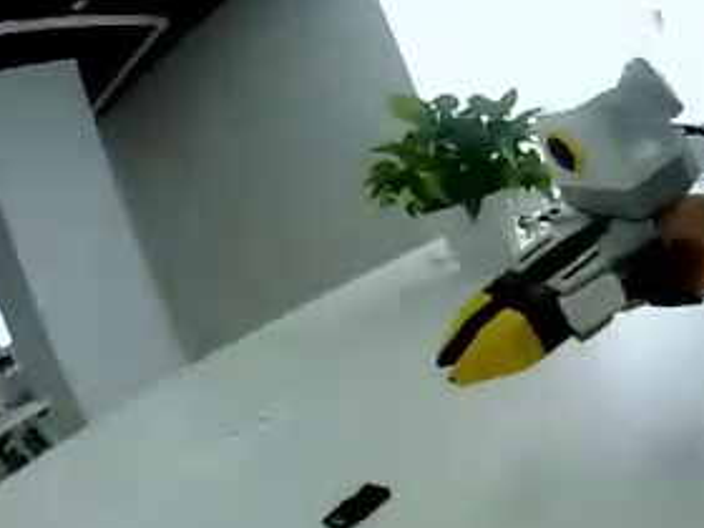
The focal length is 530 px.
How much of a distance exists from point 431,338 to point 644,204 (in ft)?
1.298

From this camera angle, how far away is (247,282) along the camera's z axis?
3486mm

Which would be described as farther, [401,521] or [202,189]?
[202,189]

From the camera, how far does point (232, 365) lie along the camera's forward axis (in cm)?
90.3

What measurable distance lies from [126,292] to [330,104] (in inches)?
60.38

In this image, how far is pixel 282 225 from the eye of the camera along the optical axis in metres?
3.229

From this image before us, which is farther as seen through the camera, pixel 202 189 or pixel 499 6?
pixel 202 189

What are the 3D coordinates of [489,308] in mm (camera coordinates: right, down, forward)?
(74, 22, 281)

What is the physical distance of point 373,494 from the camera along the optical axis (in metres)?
0.300

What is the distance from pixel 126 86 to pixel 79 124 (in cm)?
103.7

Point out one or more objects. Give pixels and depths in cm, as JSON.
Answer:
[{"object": "potted plant", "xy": [458, 157], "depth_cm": 97.3}, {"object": "buckle", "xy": [355, 506], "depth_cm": 29.2}]

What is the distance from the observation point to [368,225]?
2923mm

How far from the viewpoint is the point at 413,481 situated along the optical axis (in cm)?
30.3

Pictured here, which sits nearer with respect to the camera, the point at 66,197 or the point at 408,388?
the point at 408,388

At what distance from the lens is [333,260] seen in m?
3.093

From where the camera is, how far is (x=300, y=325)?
3.461 feet

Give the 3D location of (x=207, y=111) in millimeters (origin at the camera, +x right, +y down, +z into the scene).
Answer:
(-936, -1037, 3356)

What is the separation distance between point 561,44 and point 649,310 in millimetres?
2182
